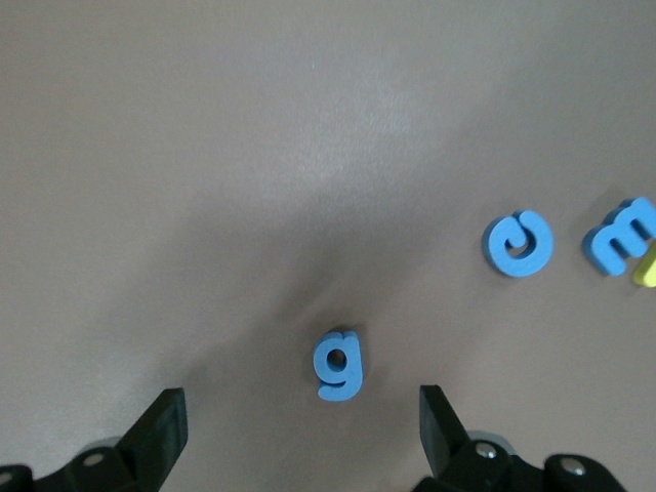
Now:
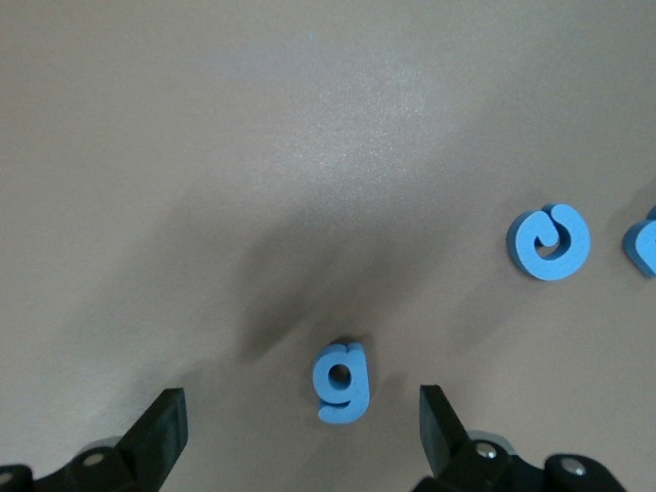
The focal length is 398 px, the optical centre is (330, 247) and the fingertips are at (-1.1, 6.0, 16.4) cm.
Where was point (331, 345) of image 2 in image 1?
[329, 333]
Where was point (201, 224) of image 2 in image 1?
[216, 227]
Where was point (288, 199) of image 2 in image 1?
[292, 205]
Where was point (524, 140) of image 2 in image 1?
[496, 156]
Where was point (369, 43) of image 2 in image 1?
[363, 72]
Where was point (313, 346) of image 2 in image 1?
[313, 334]
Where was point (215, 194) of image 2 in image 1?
[229, 200]
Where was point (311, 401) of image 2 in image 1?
[311, 381]
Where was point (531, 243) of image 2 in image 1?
[502, 244]
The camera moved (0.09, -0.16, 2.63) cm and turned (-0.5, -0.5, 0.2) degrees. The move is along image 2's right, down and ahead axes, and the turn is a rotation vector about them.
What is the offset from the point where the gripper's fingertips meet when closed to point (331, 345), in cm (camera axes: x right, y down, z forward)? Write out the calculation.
Match in image 1: (329, 333)
Lens distortion: small
Corrected for the turn = (329, 333) rotated by (0.5, 0.5, -0.2) degrees = (333, 329)
Shift in y = 329 − 345 = -16 px
Pixels from centre = 329 − 247 = 82 px
Depth = (focal length × move down − pixels from centre × move ahead) ÷ shift = (398 × (-0.16) − 82 × 2.63) ÷ (-16) = (-63.68 − 215.66) ÷ (-16) = -279.34 ÷ (-16) = 17.5 cm
Right of the camera = (x − centre x) × depth ÷ focal length = (331 − 330) × 17.5 ÷ 398 = 0.0 cm
Down from the camera = (y − centre y) × depth ÷ focal length = (345 − 247) × 17.5 ÷ 398 = 4.3 cm
From the fingertips = (right, down, depth) − fingertips = (0.0, 4.3, 17.5) − (-1.1, 6.0, 16.4) = (1.1, -1.7, 1.1) cm
Between the fingers? maybe
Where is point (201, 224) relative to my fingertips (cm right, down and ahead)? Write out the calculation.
Match in image 1: (216, 227)
Lens distortion: small
Corrected for the turn = (216, 227) rotated by (0.5, 0.5, -0.2) degrees = (220, 224)
Shift in x = 220 − 201 = 19 px
Pixels from centre = 220 − 330 = -110 px
Depth = (focal length × move right − pixels from centre × move ahead) ÷ shift = (398 × 0.09 − (-110) × 2.63) ÷ 19 = (35.82 − (-289.3)) ÷ 19 = 325.12 ÷ 19 = 17.1 cm
Right of the camera = (x − centre x) × depth ÷ focal length = (201 − 330) × 17.1 ÷ 398 = -5.5 cm
Down from the camera = (y − centre y) × depth ÷ focal length = (224 − 247) × 17.1 ÷ 398 = -1.0 cm
From the fingertips = (right, down, depth) − fingertips = (-5.5, -1.0, 17.1) − (-1.1, 6.0, 16.4) = (-4.4, -7.0, 0.7) cm
Between the fingers? no
